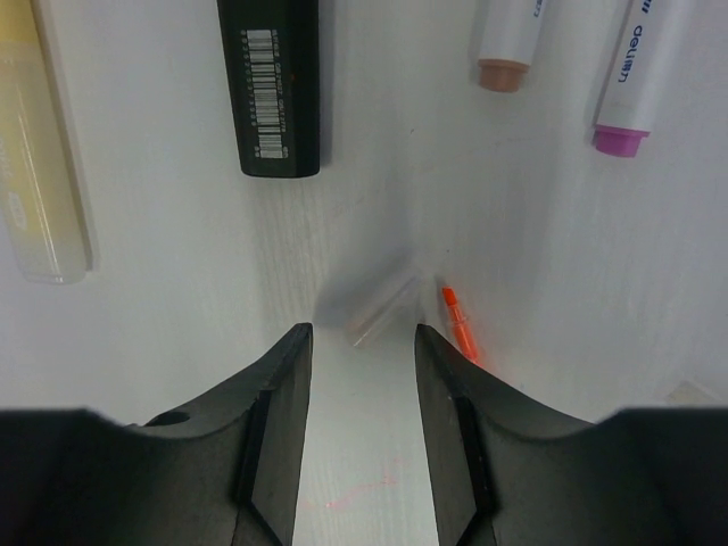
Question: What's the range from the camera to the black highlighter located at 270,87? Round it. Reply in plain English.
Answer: The black highlighter located at 270,87 sits about 12 cm away.

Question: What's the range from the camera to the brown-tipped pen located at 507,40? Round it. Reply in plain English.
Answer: The brown-tipped pen located at 507,40 sits about 11 cm away.

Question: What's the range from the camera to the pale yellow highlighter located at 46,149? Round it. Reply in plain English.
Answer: The pale yellow highlighter located at 46,149 sits about 14 cm away.

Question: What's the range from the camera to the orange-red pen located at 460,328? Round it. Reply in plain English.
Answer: The orange-red pen located at 460,328 sits about 14 cm away.

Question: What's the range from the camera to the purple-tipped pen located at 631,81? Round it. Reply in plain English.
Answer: The purple-tipped pen located at 631,81 sits about 11 cm away.

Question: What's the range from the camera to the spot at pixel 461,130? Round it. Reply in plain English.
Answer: The spot at pixel 461,130 sits about 12 cm away.

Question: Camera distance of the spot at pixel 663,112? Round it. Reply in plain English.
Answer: I'd say 11 cm.

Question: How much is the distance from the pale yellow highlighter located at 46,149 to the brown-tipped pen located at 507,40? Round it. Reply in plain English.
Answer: Best guess: 14 cm.

